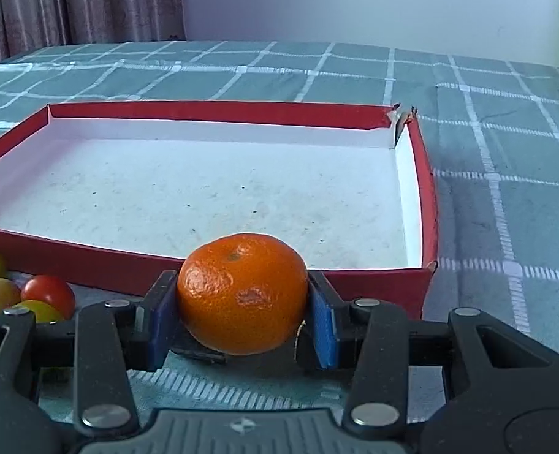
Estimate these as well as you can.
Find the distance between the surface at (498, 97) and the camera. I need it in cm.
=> The surface at (498, 97) sits about 47.7 cm away.
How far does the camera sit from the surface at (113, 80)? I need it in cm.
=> 55.4 cm, roughly.
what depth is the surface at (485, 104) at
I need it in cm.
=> Around 46.0 cm.
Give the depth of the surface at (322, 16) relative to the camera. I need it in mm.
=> Around 1185 mm.
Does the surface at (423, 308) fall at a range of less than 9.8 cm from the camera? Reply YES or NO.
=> NO
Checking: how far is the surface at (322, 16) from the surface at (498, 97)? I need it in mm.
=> That's roughly 846 mm.
